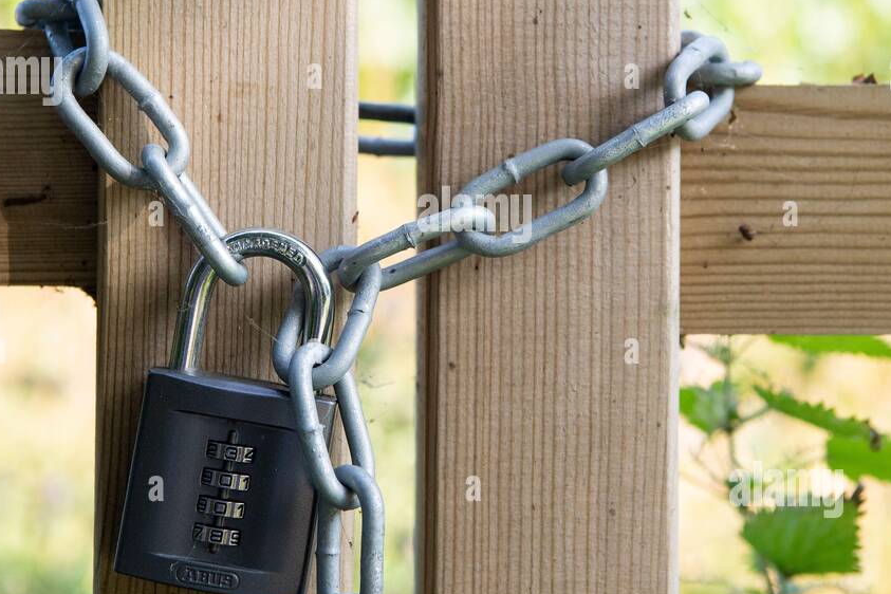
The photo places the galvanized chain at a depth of 379mm.
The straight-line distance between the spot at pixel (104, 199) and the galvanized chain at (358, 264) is 66mm.
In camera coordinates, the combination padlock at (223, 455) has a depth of 381mm.
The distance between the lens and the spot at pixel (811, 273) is 409mm.
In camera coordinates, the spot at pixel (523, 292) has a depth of 394mm.
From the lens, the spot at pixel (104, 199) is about 389mm away.
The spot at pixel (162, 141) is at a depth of 388mm.
